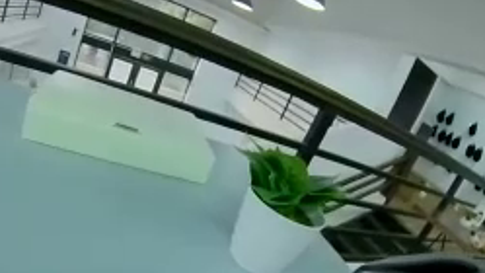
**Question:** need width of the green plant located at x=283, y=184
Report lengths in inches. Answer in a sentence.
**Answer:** The true width of the green plant located at x=283, y=184 is 2.5 in.

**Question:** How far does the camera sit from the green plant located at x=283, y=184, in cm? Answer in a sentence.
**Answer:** From the viewpoint of this photo, the green plant located at x=283, y=184 is 33.7 cm away.

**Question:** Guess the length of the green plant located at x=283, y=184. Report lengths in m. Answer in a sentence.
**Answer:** In the real world, the longest dimension of the green plant located at x=283, y=184 is about 0.107 m.

